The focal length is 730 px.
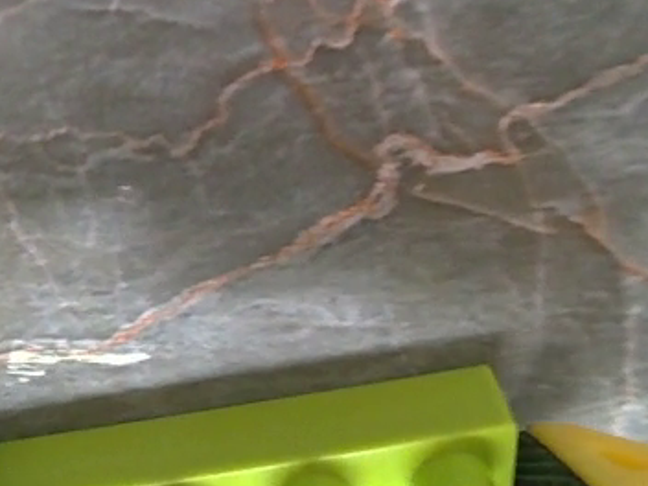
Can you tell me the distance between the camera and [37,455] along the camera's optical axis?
0.086 meters

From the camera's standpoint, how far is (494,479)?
0.092 meters

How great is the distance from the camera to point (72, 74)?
2.38 inches

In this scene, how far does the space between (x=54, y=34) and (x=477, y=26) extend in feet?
0.121

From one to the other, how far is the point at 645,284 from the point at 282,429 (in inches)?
1.77

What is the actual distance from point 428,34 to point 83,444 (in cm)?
6.2

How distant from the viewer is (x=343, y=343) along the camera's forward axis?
3.39 inches

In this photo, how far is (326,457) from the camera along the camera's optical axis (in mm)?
85

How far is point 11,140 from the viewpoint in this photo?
0.063 m

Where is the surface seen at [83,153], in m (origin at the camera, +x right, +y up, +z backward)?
(-0.022, 0.008, -0.065)

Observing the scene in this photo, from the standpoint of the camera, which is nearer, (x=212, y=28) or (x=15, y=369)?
(x=212, y=28)

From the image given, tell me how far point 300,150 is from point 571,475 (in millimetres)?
46

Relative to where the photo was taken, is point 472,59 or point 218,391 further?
point 218,391

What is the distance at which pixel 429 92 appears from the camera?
6.8 centimetres

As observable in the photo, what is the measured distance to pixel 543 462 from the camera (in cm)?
8.9

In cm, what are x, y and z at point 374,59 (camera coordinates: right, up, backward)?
(0.4, 1.6, -6.5)

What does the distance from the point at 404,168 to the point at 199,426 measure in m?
0.040

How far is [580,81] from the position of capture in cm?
7.0

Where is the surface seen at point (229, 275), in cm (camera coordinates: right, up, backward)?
(-1.0, -0.3, -7.7)
